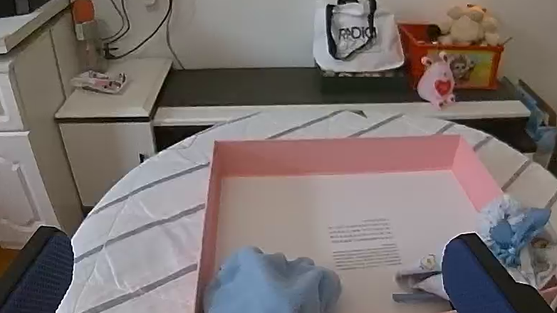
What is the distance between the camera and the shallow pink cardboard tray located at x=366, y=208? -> 0.463 meters.
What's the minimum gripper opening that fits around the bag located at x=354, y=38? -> 0.296 meters.
